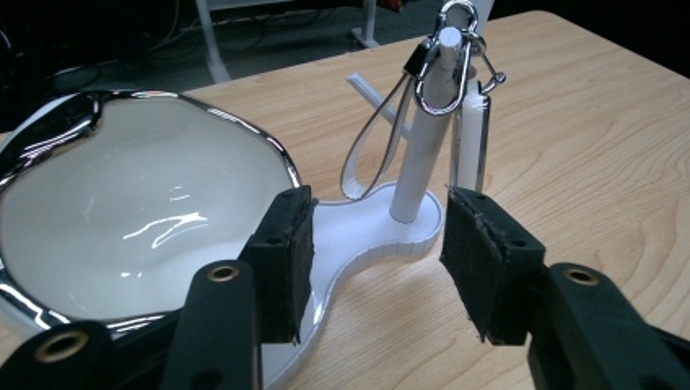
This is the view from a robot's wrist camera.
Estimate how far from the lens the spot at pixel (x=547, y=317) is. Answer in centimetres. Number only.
6.8
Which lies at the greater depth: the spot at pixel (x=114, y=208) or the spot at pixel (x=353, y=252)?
spot at pixel (x=353, y=252)
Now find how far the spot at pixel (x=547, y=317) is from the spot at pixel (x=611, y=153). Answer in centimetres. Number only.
34.4
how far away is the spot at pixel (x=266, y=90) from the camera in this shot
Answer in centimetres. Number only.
37.1
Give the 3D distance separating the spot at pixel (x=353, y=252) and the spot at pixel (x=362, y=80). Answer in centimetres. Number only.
11.0
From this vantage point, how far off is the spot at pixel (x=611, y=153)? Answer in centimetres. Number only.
33.1
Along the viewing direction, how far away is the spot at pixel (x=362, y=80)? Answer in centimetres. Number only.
19.3
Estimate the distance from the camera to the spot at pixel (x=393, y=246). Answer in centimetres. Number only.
24.4
